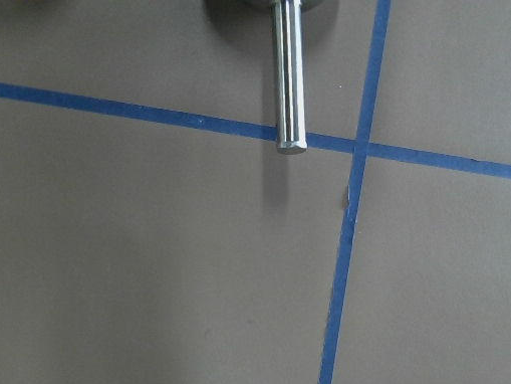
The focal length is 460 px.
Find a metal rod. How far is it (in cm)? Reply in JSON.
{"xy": [287, 27], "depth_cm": 28.4}
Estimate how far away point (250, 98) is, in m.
0.333
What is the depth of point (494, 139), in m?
0.351
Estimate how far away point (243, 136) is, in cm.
33.5
